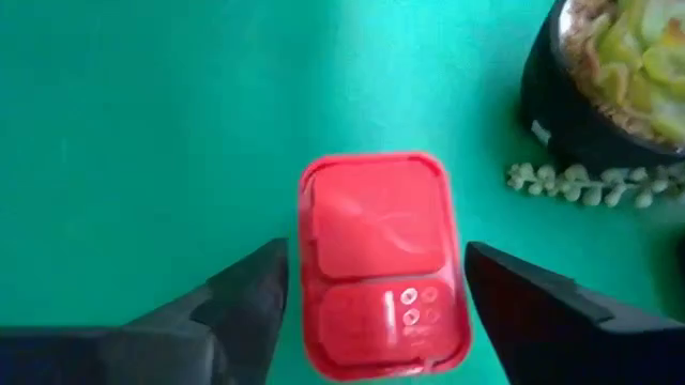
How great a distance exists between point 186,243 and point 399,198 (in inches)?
5.10

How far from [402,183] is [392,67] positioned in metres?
0.14

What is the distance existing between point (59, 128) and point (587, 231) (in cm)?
30.4

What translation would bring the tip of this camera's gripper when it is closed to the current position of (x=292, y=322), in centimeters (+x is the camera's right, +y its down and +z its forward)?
(-3.7, 4.5, 6.3)

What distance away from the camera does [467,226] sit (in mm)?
189

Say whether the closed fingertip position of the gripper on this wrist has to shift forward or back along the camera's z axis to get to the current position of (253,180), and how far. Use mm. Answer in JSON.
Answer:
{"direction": "forward", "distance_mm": 83}

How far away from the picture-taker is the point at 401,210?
10.0 centimetres

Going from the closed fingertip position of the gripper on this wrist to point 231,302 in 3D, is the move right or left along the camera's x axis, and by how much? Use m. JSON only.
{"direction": "left", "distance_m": 0.032}

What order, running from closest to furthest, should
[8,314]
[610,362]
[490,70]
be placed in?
1. [610,362]
2. [8,314]
3. [490,70]

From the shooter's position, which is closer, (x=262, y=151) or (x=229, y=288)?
(x=229, y=288)

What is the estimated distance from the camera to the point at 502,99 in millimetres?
213

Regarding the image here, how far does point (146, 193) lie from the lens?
0.19 meters

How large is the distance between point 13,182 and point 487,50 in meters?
0.29

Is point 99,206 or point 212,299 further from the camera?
point 99,206

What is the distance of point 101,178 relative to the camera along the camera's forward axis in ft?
0.62

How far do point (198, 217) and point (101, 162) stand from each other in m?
0.07

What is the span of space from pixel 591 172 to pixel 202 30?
24.5cm

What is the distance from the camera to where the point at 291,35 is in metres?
0.22

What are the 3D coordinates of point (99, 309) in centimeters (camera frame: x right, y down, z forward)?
(-12.3, 5.7, 17.0)

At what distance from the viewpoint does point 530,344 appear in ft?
0.24

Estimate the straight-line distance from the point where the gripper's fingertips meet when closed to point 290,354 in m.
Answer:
0.09

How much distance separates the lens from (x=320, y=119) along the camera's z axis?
20.4 cm

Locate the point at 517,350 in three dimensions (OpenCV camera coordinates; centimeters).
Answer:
(3.9, 3.6, 7.9)

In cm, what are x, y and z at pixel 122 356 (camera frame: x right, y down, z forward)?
(-2.5, 1.8, 3.8)

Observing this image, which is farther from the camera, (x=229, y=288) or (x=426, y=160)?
(x=426, y=160)

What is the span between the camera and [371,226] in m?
0.10

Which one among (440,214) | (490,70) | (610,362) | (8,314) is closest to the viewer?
(610,362)
